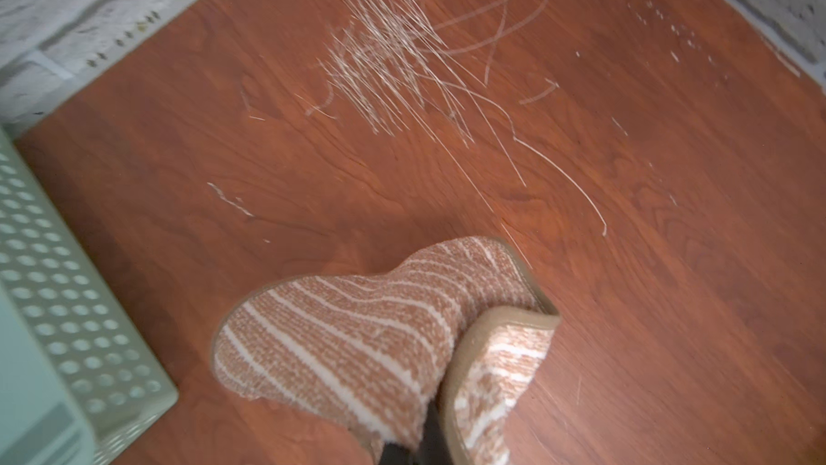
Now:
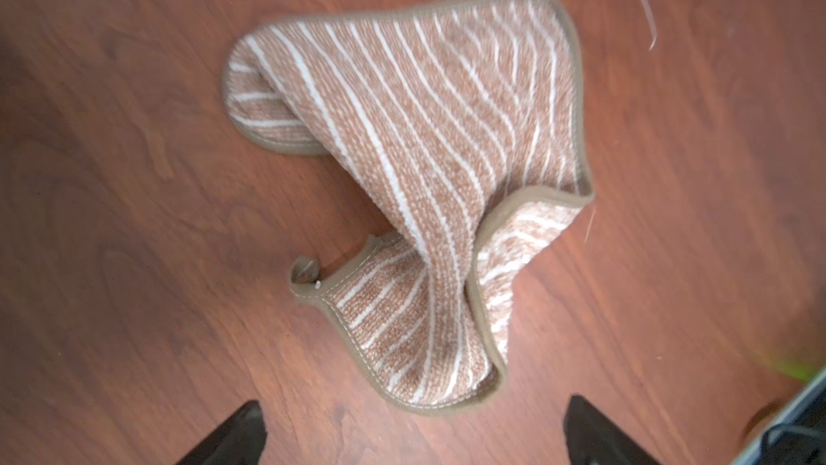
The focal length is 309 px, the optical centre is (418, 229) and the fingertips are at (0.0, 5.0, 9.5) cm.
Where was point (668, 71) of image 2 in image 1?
[623, 248]
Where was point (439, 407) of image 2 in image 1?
out of view
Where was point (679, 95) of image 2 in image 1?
[637, 264]
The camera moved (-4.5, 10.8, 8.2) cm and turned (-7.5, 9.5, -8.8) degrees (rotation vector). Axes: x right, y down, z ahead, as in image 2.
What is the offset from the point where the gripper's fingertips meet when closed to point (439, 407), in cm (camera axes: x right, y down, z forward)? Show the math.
Match in image 1: out of view, so can't triangulate
Depth by eye ≈ 18.0 cm
Right of the camera ≈ 1.2 cm
Down from the camera ≈ 9.8 cm
From the fingertips = (right, down, depth) - fingertips = (1.2, 9.8, 18.0) - (0.0, 5.0, 9.5) = (1.2, 4.8, 8.5) cm
If I closed now, would that point be between the fingertips? no
